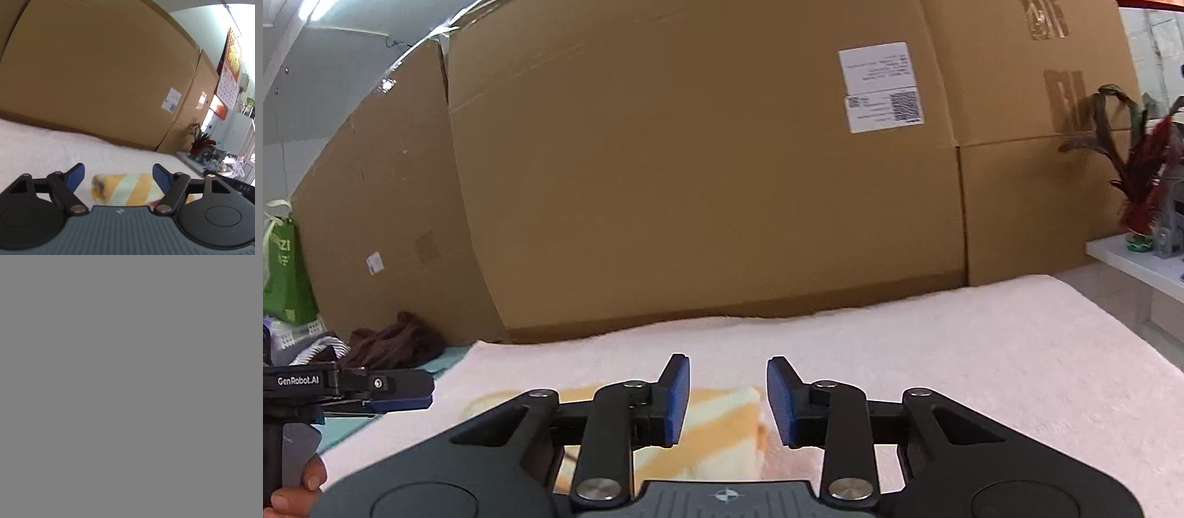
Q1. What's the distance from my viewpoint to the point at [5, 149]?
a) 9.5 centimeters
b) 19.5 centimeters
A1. b

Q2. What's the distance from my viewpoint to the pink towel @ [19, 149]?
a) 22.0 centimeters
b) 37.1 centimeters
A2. a

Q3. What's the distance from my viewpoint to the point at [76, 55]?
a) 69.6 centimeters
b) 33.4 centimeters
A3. b

